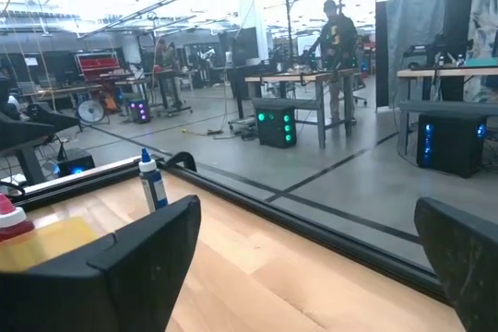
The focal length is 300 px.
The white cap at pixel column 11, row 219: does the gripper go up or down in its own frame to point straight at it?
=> Down
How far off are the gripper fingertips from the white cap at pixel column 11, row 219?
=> Approximately 17.5 in
